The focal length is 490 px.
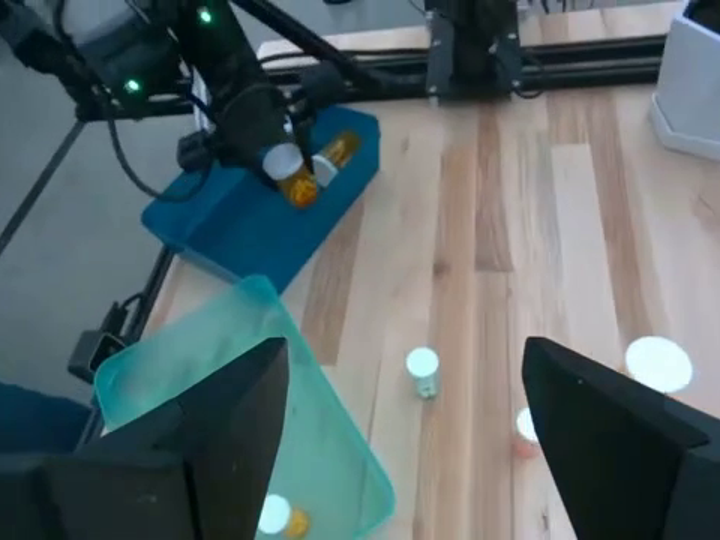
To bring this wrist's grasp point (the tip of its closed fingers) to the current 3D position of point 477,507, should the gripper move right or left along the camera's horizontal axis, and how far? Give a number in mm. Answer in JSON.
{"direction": "right", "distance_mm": 86}

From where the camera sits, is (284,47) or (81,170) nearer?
(284,47)

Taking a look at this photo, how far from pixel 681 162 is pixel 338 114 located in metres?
0.41

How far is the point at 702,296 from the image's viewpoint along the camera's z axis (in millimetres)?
458

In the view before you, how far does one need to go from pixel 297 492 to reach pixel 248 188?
396 mm

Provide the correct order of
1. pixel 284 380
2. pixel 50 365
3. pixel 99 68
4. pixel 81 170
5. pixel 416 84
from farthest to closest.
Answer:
1. pixel 81 170
2. pixel 50 365
3. pixel 416 84
4. pixel 99 68
5. pixel 284 380

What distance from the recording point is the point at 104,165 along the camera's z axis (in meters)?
2.17

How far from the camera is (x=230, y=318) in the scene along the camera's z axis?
1.667ft

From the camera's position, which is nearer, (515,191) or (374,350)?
(374,350)

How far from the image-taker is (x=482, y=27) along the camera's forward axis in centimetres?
60.9

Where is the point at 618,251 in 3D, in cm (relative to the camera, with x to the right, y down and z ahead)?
(26.9, -1.9, 50.2)

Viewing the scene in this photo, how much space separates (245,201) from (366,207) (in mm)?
165

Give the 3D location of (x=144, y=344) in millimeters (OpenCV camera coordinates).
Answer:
(-209, 72, 467)

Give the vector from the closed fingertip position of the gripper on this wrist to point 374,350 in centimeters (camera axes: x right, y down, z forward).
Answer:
(0.4, 6.2, 38.0)

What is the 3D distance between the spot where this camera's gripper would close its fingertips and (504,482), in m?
0.35

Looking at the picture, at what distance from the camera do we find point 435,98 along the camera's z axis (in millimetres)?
679

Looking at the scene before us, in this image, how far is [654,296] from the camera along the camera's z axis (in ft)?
1.53

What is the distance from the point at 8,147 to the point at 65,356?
4.671 feet

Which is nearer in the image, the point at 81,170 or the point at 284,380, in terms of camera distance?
the point at 284,380

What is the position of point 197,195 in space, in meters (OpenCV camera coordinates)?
(-0.208, -0.095, 0.617)

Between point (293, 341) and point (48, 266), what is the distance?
1.79 m

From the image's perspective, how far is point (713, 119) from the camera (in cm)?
50.9

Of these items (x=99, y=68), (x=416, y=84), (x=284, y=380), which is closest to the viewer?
(x=284, y=380)

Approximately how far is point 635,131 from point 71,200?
217.8 cm

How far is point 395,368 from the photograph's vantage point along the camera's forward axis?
47.4 centimetres

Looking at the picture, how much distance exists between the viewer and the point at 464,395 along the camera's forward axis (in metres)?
0.45

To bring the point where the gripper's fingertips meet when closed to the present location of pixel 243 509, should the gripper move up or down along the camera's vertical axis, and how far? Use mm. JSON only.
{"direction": "down", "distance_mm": 22}
